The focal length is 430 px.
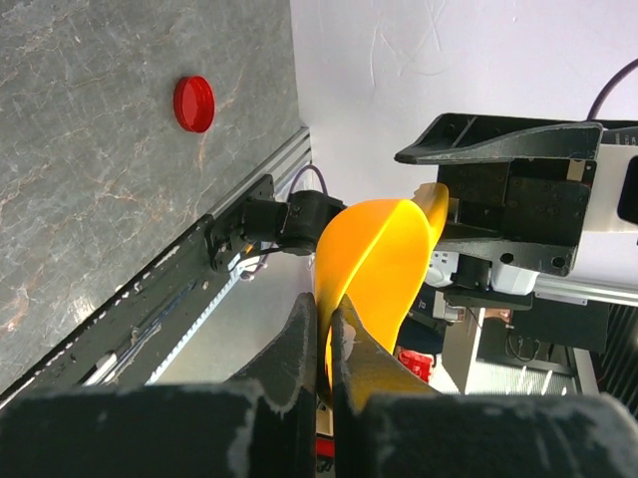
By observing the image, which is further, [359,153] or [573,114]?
[359,153]

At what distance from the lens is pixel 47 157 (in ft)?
1.127

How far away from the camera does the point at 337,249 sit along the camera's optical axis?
14.9cm

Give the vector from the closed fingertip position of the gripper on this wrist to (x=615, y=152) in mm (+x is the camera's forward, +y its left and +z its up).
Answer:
(124, -191, 75)

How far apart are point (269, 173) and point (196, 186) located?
0.212m

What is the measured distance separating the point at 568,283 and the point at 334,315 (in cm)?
92.6

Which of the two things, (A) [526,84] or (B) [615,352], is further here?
(B) [615,352]

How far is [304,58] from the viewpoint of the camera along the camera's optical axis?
80.3 centimetres

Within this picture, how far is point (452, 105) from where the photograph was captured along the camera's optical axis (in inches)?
30.30

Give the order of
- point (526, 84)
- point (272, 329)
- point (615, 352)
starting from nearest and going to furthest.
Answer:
point (526, 84), point (272, 329), point (615, 352)

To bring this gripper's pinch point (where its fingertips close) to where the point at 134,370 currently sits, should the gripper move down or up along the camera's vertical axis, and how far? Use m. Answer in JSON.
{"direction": "down", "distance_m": 0.123}

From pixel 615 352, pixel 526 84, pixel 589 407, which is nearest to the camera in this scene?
pixel 589 407

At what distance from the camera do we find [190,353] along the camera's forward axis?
0.573m

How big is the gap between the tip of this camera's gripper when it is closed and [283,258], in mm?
696

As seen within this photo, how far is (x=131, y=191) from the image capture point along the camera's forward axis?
0.436 m

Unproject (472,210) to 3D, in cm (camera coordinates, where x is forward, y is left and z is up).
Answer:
(31.2, -11.2, 2.1)

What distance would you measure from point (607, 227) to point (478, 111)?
1.764 ft

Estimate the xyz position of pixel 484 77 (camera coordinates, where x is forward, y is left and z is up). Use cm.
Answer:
(72.7, -28.4, 27.7)

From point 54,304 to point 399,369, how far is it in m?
0.374

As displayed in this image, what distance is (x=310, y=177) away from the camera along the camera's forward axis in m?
0.922

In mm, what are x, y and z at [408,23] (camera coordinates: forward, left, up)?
(720, -150, 364)

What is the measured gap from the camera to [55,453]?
0.031 metres

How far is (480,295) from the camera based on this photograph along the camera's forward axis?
619 millimetres

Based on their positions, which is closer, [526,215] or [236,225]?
[526,215]

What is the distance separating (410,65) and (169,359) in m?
0.613

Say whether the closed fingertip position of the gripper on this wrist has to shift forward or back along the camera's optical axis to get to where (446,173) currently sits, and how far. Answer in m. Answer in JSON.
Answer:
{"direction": "forward", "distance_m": 0.164}

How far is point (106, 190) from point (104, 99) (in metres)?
0.082
